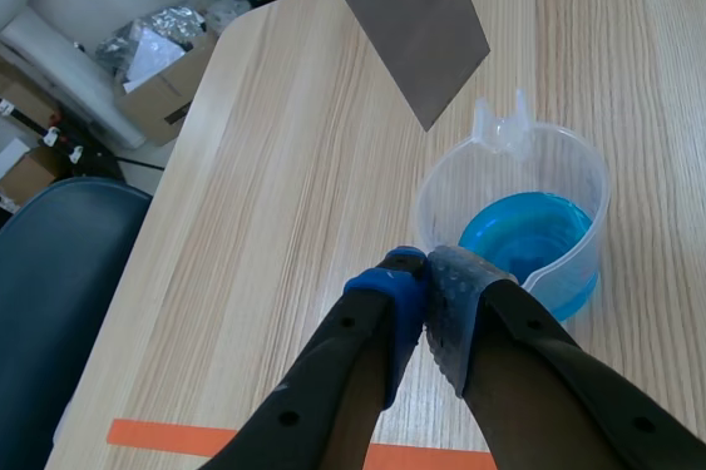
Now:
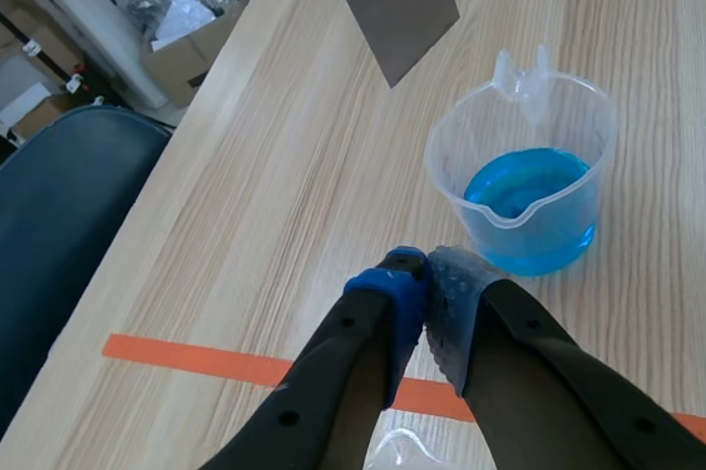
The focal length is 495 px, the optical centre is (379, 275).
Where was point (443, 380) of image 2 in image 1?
[459, 447]
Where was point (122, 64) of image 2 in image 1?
[96, 109]
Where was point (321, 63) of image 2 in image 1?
[294, 109]
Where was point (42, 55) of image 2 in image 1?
[15, 113]
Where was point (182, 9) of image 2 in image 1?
[150, 47]
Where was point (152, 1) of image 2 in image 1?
[119, 44]
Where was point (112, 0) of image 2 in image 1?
[80, 47]
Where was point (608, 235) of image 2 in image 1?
[611, 274]
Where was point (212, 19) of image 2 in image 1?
[182, 54]
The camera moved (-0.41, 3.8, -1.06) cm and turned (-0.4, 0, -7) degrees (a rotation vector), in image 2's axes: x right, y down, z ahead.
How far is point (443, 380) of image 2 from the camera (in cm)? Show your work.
In image 1: (459, 447)
Lens distortion: small
Corrected for the turn = (459, 447) rotated by (0.4, 0, 7) degrees = (438, 452)
Shift in y = 452 − 380 = 72 px
Pixels from centre = 452 − 275 = 177 px
Depth = (focal length × move down − pixels from centre × move ahead) / shift = (495 × 3.8 − 177 × (-1.06)) / 72 = (1881 − (-187.62)) / 72 = 2068.62 / 72 = 28.7 cm
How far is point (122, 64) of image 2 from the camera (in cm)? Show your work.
In image 1: (96, 109)
Lens distortion: small
Corrected for the turn = (96, 109) rotated by (0.4, 0, 7) degrees = (118, 72)
Shift in y = 72 − 64 = 8 px, too small to triangulate
Depth by eye ≈ 200.8 cm
